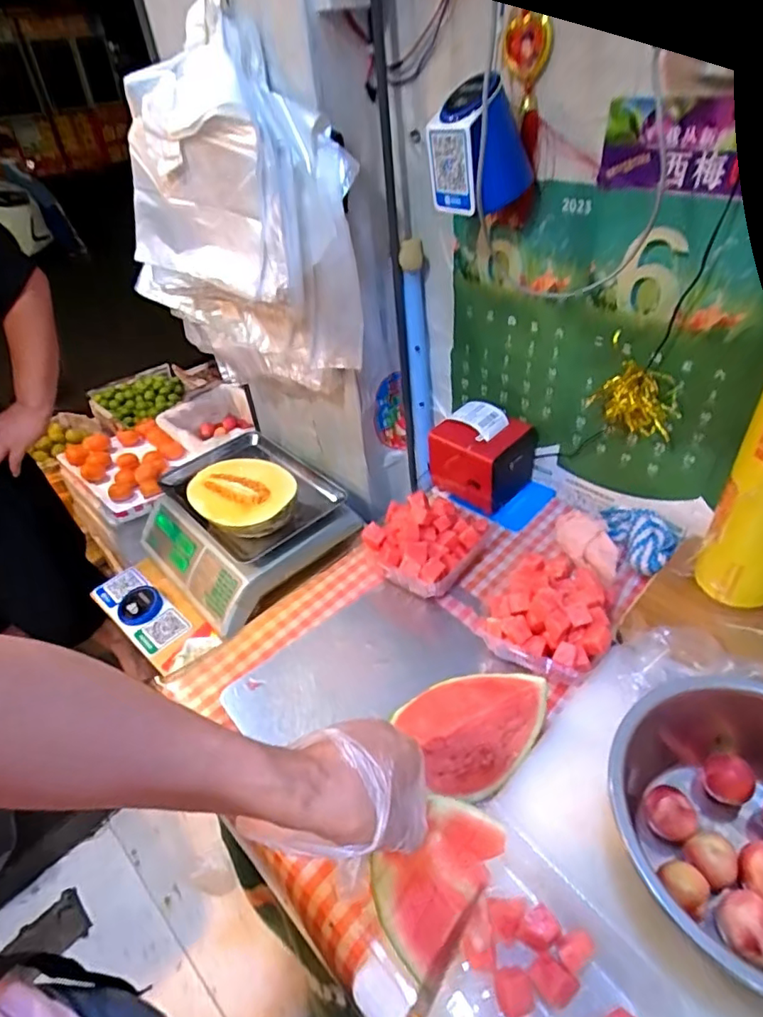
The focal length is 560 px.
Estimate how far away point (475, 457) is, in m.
0.839
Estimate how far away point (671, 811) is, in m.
0.487
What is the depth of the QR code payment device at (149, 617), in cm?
104.3
